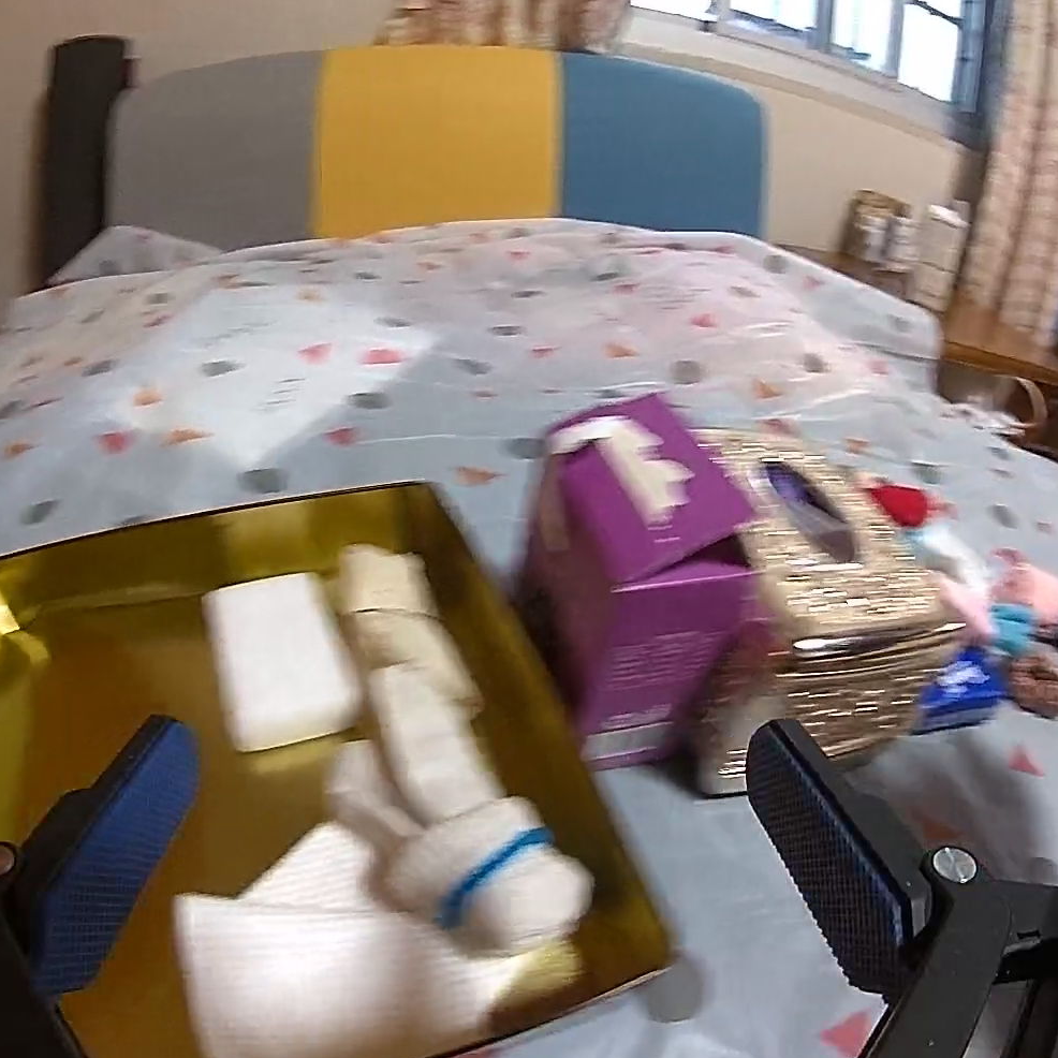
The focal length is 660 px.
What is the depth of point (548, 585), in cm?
28.3
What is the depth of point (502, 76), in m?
0.885
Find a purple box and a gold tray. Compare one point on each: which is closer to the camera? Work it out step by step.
Purple box: at (640, 601), depth: about 21.7 cm
Gold tray: at (74, 640), depth: about 32.4 cm
Depths: 21.7 < 32.4
Closer: purple box
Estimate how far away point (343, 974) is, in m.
0.185
